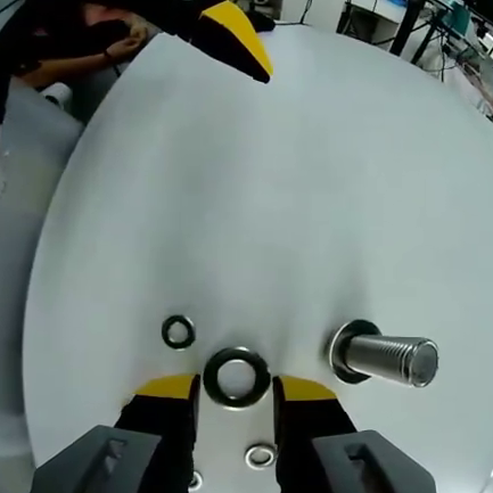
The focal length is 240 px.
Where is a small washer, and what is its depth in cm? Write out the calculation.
Location: (179, 345)
Opposite edges: (178, 314), (178, 350)
Apparent size = 350 − 314 = 36 px
Real size ≈ 2.0 cm
Distance from the camera = focal length × real size ÷ apparent size = 240 × 2.0 ÷ 36 = 13.3 cm
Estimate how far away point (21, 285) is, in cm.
14.2
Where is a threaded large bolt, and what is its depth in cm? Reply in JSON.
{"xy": [361, 354], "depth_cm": 9.4}
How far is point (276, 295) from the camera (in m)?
0.13
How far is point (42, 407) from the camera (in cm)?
11.8
